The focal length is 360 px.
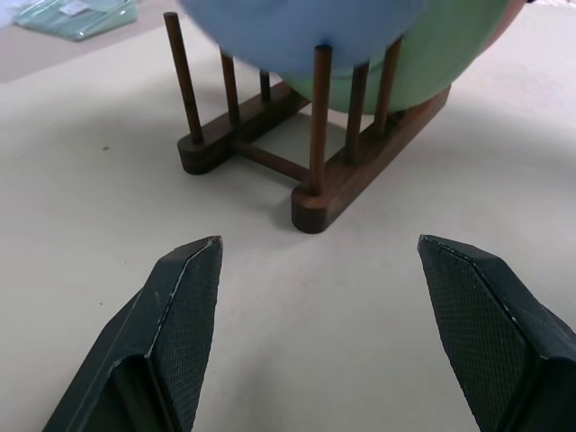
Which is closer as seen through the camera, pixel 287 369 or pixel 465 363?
pixel 465 363

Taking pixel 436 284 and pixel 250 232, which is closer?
pixel 436 284

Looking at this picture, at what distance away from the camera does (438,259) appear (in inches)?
3.66

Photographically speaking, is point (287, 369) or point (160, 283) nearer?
point (160, 283)

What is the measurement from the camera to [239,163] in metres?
0.228

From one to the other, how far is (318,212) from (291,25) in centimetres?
8.1

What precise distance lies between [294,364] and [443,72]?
6.80 inches

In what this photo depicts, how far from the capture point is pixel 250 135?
23.8cm

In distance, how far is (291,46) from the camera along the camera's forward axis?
0.146 meters

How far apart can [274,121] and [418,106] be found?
0.332 ft

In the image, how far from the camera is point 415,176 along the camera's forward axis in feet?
0.715

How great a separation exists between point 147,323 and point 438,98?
262 millimetres

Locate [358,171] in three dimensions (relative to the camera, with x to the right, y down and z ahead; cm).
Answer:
(3.8, -2.5, 19.3)

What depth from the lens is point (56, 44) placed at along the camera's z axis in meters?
0.405

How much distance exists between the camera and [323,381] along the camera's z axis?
12.5 cm

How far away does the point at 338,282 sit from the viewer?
6.32 inches

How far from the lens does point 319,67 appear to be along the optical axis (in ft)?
0.434

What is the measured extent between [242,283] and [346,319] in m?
0.049

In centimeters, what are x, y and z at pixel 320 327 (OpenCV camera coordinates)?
(1.3, 4.4, 14.3)

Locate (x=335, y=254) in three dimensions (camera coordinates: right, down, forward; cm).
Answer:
(2.3, 1.8, 17.3)

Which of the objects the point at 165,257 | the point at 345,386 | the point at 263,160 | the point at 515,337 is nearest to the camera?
the point at 515,337

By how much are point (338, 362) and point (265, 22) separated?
5.36 inches

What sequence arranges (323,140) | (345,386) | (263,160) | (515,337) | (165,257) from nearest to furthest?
(515,337), (165,257), (345,386), (323,140), (263,160)
